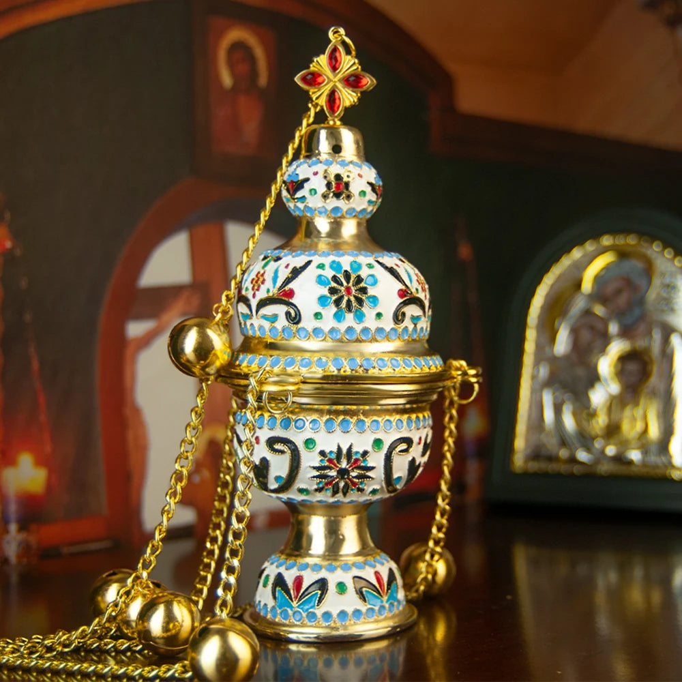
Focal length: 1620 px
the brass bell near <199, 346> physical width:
27 mm
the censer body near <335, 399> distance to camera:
655 mm
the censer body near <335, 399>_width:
87 mm
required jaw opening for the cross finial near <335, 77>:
33 mm
